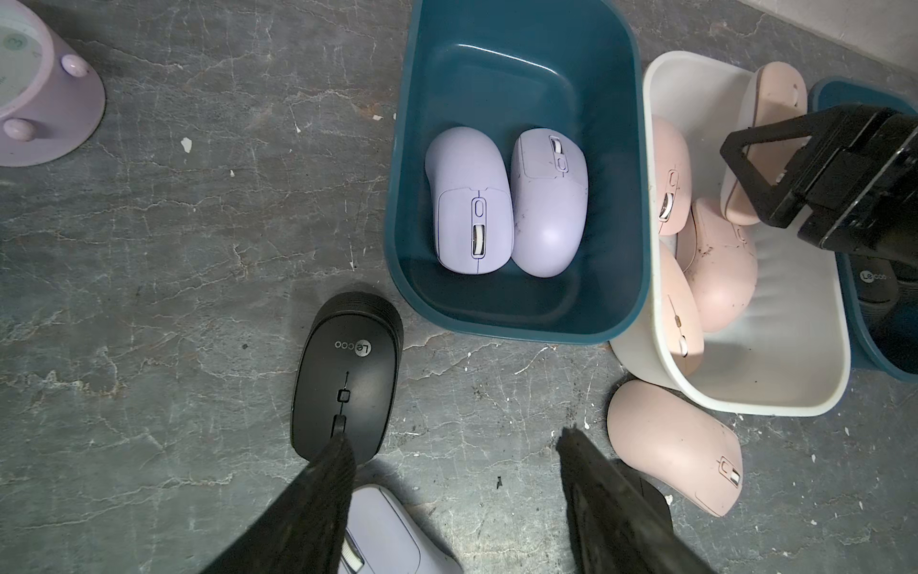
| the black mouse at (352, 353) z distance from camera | 19.1 cm |
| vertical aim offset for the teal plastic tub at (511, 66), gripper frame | Up: 11.3 cm |
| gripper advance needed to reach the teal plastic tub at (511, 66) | 26.9 cm |
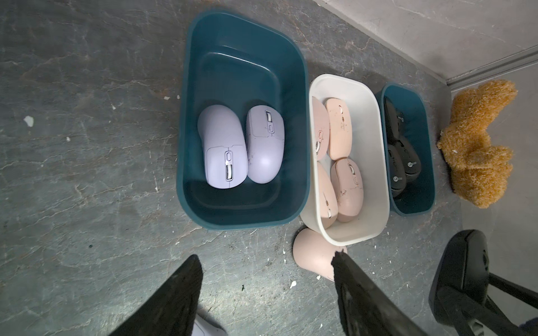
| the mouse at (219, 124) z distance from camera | 24.4 cm |
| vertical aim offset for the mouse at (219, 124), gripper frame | Up: 1.7 cm |
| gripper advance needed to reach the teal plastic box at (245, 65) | 27.1 cm |
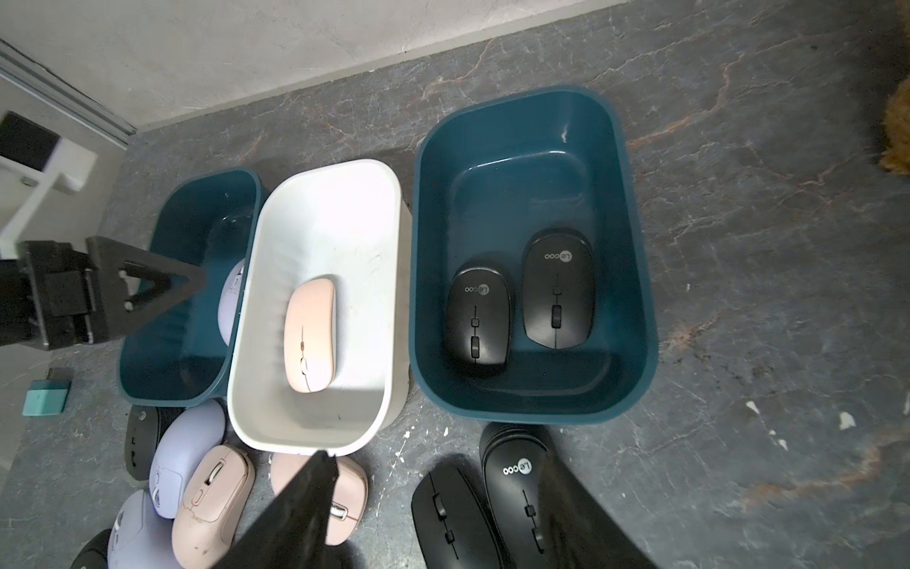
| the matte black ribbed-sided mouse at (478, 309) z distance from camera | 26.6 cm |
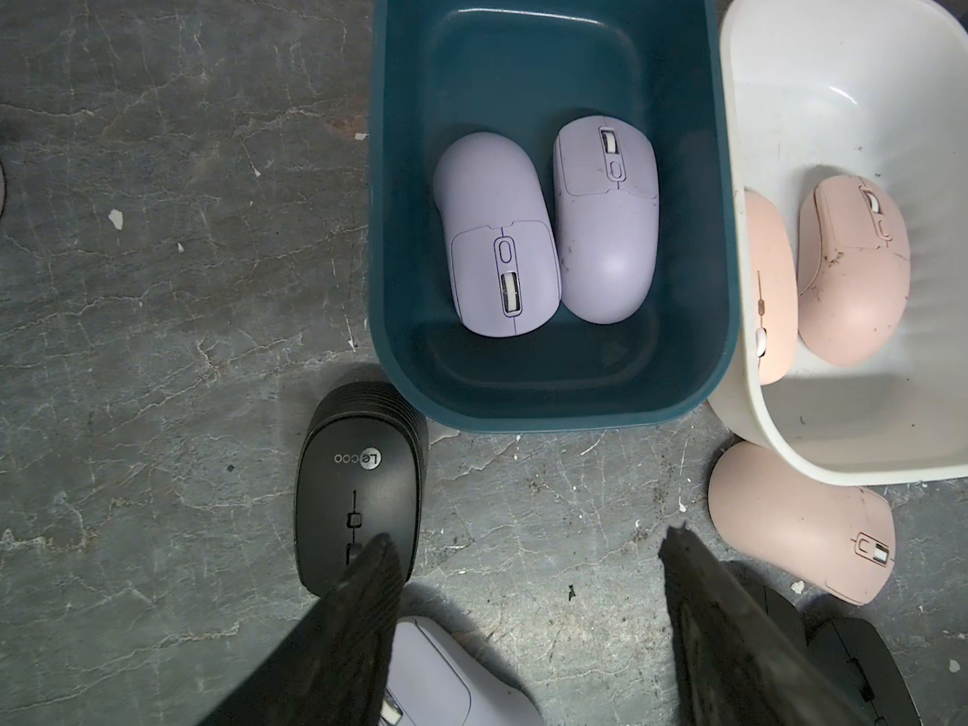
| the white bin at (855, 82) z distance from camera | 28.7 cm |
